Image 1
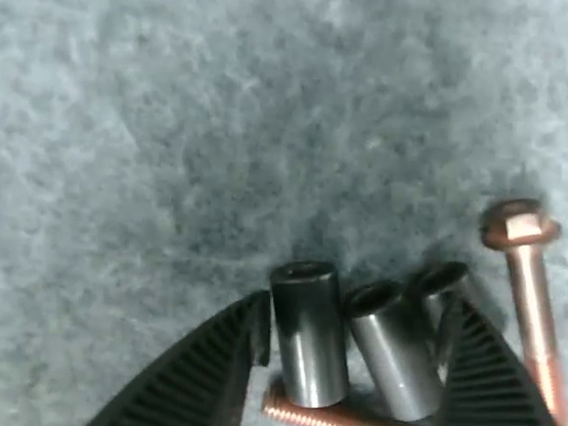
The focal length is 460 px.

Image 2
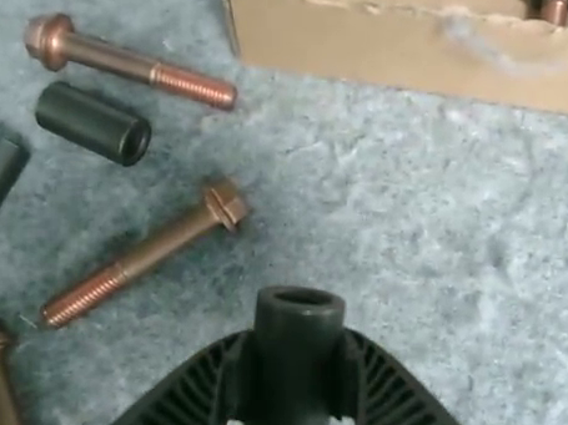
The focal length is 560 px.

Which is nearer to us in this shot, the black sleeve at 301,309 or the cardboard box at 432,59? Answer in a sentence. Weighing the black sleeve at 301,309 against the cardboard box at 432,59 for camera distance, the nearer is the black sleeve.
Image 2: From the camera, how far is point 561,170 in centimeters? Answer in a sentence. The camera sees point 561,170 at a depth of 20.4 cm.
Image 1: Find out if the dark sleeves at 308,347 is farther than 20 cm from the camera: Nope.
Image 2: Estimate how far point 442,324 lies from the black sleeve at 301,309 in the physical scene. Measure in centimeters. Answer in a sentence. The distance of the black sleeve at 301,309 from point 442,324 is about 8.8 cm.
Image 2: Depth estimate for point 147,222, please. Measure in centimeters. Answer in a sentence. The distance from the camera to point 147,222 is 20.1 cm.
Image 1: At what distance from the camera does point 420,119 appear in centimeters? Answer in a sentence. The camera depth at point 420,119 is 12.0 cm.
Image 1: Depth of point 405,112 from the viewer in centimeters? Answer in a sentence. The camera sees point 405,112 at a depth of 11.9 cm.
